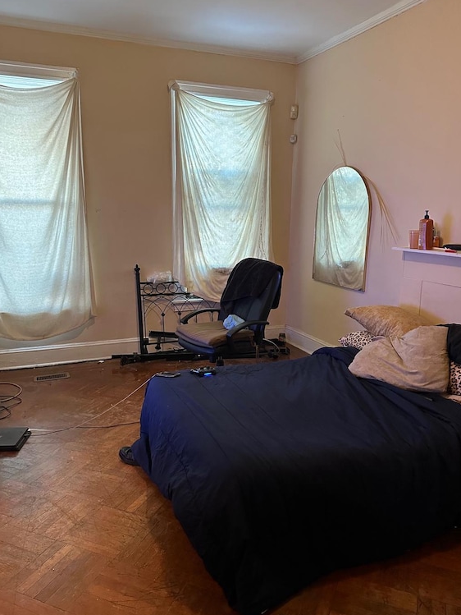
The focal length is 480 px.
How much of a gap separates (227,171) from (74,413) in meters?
2.53

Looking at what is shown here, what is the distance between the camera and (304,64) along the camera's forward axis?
453 cm

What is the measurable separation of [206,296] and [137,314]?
0.66 m

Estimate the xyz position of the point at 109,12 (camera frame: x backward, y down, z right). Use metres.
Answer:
(-3.59, -2.17, -0.89)

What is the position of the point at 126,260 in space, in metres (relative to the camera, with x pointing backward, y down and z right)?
(-4.37, -0.42, -0.94)

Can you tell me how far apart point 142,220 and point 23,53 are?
156 cm

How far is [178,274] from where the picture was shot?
446 centimetres

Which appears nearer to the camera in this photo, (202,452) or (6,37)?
(202,452)

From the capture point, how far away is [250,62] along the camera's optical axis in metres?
4.46

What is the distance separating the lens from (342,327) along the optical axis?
422 centimetres

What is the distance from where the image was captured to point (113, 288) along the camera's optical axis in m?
4.39

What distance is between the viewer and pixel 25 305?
13.3 ft

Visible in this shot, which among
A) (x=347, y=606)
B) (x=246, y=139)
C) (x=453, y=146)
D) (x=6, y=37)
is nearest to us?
(x=347, y=606)

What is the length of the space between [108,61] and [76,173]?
38.1 inches

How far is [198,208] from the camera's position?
4.42 metres

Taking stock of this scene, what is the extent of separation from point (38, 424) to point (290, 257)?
2.91 metres

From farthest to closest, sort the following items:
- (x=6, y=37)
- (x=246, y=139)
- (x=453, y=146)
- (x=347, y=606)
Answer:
(x=246, y=139) → (x=6, y=37) → (x=453, y=146) → (x=347, y=606)

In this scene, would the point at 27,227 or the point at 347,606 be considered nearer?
the point at 347,606

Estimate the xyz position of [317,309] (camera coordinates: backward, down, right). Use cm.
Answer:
(-456, 2, 82)

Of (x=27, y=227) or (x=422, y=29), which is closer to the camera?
(x=422, y=29)

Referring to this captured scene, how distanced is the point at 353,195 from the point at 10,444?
3.08m

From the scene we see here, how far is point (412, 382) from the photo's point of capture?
244 cm

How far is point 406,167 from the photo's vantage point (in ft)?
11.2
